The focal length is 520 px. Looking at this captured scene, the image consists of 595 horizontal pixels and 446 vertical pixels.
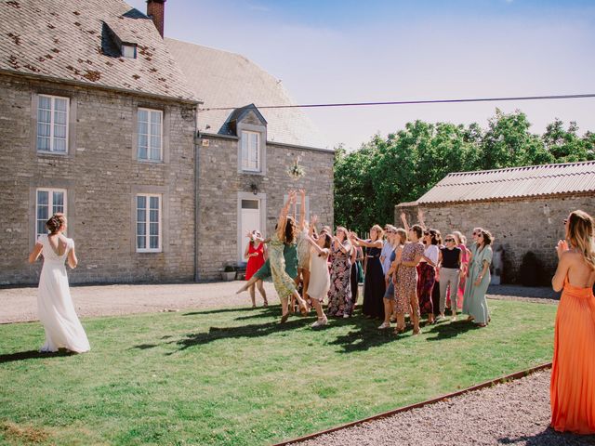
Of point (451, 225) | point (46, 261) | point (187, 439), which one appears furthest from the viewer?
point (451, 225)

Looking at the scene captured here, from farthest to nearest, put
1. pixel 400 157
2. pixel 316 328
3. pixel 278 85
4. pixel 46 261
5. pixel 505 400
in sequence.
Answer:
pixel 400 157 → pixel 278 85 → pixel 316 328 → pixel 46 261 → pixel 505 400

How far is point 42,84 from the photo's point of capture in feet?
56.1

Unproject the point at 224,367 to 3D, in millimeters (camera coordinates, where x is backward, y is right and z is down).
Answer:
(-6488, -917, 1817)

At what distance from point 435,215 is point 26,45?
16669 mm

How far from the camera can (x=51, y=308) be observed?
7.12 m

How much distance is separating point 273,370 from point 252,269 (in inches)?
234

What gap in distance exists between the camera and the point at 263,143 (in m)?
22.3

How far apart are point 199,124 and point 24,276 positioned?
866 centimetres

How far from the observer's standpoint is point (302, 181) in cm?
2380

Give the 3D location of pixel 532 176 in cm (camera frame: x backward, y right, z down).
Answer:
(-2111, 960, -192)

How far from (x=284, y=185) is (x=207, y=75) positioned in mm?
6008

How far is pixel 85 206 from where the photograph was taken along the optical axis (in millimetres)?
17828

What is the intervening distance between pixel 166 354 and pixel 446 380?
3740mm

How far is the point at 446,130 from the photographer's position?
124ft

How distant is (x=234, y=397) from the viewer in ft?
17.5

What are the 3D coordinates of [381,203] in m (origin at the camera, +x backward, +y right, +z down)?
(-36.75, 5.99, -1.42)

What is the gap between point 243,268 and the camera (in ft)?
69.6

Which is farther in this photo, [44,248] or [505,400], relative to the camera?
[44,248]

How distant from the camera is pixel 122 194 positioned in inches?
733

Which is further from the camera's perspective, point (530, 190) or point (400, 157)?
point (400, 157)

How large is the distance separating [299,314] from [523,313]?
4.99 metres

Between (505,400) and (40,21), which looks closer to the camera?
(505,400)
